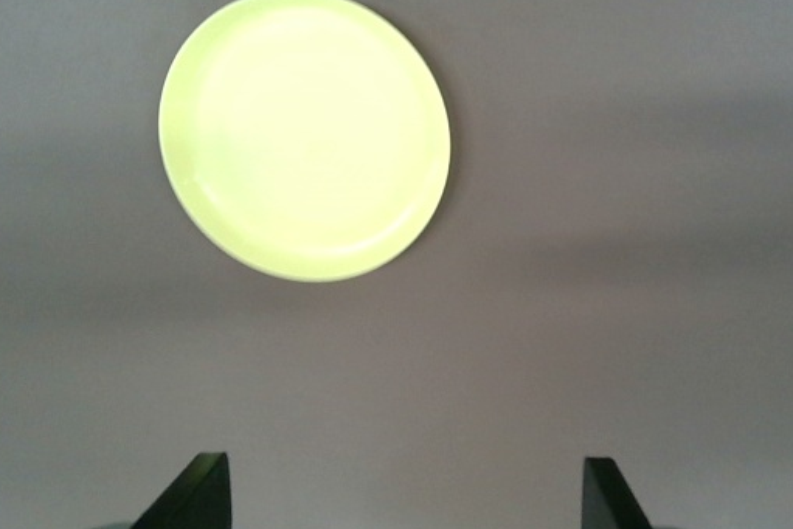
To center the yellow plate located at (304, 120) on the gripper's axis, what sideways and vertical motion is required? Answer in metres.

It's 0.083m to the left and 0.119m up.

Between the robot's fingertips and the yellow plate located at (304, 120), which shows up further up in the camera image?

The yellow plate located at (304, 120) is further up in the camera image.

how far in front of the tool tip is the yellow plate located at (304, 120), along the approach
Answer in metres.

Still 0.242m.

